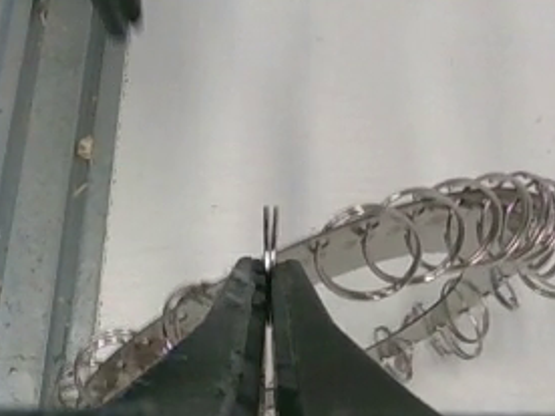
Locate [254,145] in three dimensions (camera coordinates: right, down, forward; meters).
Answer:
(-0.010, -0.027, 0.338)

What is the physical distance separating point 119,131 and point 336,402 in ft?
0.904

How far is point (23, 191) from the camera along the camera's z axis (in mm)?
333

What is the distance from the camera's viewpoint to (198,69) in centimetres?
35.5

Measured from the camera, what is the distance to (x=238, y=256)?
12.45 inches

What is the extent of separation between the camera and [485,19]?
0.365m

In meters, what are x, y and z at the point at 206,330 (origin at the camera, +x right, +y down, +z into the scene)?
(-0.010, 0.017, 0.107)

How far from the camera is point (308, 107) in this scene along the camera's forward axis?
0.345m

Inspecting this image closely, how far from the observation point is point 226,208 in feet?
1.067

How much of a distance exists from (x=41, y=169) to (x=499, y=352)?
8.02 inches

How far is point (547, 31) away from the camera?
362 mm

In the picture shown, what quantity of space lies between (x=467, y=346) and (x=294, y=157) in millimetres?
105

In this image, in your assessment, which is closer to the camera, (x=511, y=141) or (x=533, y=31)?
(x=511, y=141)

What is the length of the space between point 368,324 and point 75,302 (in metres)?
0.116

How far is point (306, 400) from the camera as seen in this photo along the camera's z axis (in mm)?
83

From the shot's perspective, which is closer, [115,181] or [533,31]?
[115,181]

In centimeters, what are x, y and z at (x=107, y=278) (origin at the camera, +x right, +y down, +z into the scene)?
(-6.8, 2.8, 31.3)

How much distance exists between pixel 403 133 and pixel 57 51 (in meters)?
0.165

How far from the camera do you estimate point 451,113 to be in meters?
0.343

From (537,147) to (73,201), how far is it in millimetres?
200
